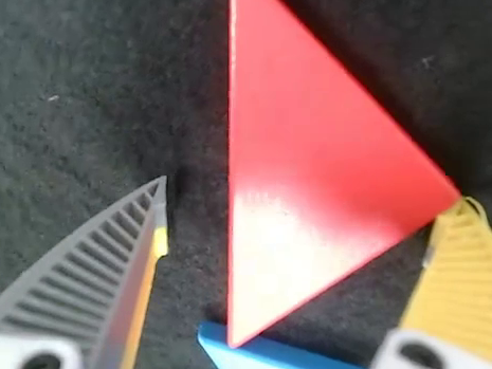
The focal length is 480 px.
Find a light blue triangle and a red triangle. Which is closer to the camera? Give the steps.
Light blue triangle: pixel (261, 357), depth: about 12.1 cm
Red triangle: pixel (331, 183), depth: about 10.1 cm
Compare the depths: 10.1 < 12.1
Closer to the camera: red triangle
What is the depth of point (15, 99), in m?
0.11
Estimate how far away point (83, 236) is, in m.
0.10
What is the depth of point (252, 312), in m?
0.12
